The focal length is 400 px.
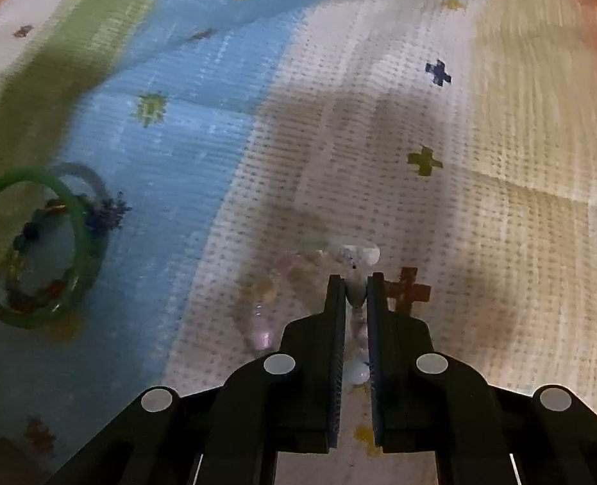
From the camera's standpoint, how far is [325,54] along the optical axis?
190 millimetres

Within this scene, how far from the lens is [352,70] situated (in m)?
0.185

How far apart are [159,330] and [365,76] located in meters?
0.152

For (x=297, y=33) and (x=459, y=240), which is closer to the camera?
(x=459, y=240)

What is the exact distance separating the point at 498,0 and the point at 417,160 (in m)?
0.154

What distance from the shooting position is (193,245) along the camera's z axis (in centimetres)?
16.4

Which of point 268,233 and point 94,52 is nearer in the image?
point 268,233

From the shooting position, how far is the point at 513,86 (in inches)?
7.04

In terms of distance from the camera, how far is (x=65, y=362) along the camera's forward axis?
0.503ft

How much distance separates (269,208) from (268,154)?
26mm

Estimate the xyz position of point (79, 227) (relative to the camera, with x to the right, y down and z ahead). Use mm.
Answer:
(-106, -4, 170)

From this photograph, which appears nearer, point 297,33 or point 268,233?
point 268,233

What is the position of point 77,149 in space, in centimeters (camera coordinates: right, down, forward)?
(-12.3, -4.6, 18.8)

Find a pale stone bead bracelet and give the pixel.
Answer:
(261,328)

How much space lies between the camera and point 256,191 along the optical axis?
0.169m

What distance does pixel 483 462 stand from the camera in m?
0.053

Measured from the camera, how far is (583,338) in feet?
0.443

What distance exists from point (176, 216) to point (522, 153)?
0.542 feet
